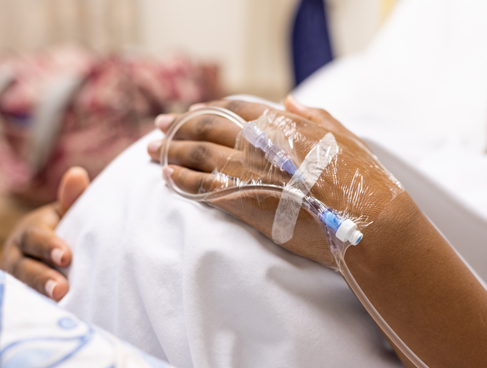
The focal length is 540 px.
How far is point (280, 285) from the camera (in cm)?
33.6
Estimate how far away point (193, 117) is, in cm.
39.4
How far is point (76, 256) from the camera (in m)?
0.387
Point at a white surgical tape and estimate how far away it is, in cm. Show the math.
Location: (301, 188)
Endpoints: (273, 240), (330, 132)
Apparent size = sqrt((330 - 273)^2 + (240 - 132)^2) = 122 px
Actual size ≈ 7.5 cm
Distance = focal length * actual size / apparent size = 540 * 7.5 / 122 = 33.2 cm
